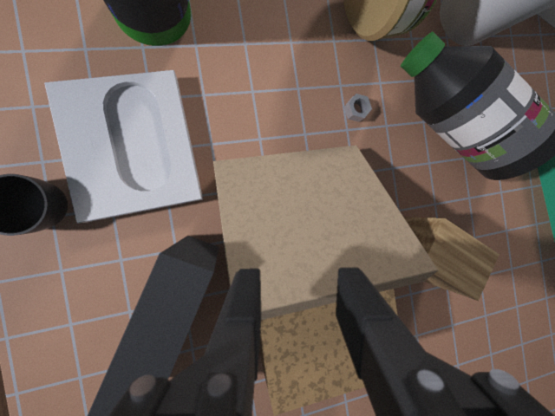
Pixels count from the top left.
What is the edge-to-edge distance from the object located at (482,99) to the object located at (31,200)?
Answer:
10.9 inches.
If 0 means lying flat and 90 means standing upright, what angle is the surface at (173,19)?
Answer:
90°.
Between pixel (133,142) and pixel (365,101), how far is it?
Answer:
7.5 inches.
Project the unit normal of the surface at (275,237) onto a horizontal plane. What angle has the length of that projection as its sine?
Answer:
38°.
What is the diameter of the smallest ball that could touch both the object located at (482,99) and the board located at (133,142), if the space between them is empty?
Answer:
7.1 inches.
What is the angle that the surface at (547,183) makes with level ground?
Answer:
90°.
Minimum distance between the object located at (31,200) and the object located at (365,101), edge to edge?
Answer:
9.1 inches.
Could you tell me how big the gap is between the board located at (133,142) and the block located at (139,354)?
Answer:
1.0 inches.
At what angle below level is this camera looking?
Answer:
79°.
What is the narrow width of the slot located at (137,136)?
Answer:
1.5 inches.
